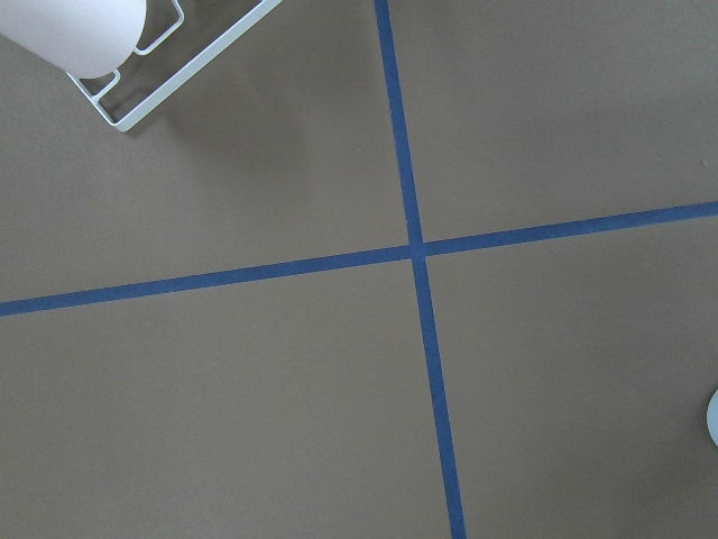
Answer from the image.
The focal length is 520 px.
From where the picture was taken, point (x=459, y=162) is about 14.7 inches away.
Relative to the camera, point (x=579, y=384) sits at a depth of 14.1 inches.
Taking depth into account, point (x=459, y=162) and point (x=579, y=384) are 6.9 inches apart.
The depth at point (x=187, y=376) is 14.8 inches.
Point (x=635, y=347) lies at roughly 14.1 inches from the camera.
The actual distance between point (x=450, y=463) and point (x=187, y=376) is close to 7.7 inches.
Measured from the camera, point (x=450, y=463) is 14.2 inches away.
